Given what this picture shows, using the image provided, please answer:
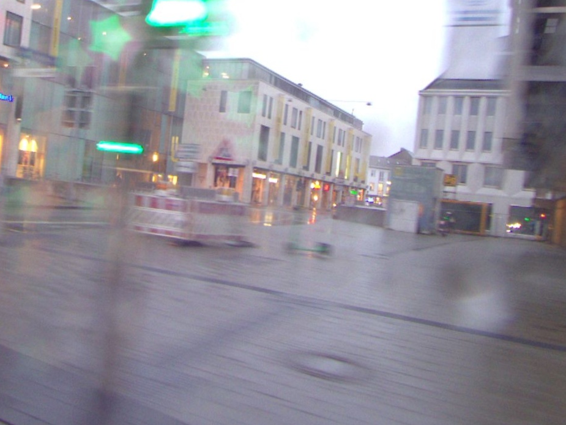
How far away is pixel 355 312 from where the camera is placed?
8.22 metres

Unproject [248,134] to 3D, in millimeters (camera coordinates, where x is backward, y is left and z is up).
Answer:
(-70272, 4200, 8779)

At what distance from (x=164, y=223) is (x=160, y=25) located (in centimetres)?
1055

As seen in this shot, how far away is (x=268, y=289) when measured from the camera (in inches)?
350

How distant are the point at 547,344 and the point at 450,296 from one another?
2.80 meters

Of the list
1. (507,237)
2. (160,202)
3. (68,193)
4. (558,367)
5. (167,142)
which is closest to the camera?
(558,367)

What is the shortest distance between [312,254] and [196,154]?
408 cm

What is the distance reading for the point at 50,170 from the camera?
53387 millimetres

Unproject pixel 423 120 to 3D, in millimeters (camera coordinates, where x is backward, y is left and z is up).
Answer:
(-63418, -13819, 8926)

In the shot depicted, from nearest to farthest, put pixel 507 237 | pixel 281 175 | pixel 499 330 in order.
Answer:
pixel 499 330
pixel 507 237
pixel 281 175

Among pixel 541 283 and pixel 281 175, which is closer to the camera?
pixel 541 283

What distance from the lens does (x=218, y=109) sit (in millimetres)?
71884

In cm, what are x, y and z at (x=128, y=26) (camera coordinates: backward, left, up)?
(-396, 105, 121)

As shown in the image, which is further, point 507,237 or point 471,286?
point 507,237

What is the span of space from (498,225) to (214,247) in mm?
50923

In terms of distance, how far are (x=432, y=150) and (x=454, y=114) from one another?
387 centimetres

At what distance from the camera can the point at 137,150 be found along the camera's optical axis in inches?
634

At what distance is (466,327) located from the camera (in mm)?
8253

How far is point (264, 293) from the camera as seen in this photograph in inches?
342

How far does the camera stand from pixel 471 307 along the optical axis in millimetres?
9789

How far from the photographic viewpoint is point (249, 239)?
1588 centimetres

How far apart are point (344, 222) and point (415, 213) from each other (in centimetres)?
698

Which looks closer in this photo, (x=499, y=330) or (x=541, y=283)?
(x=499, y=330)
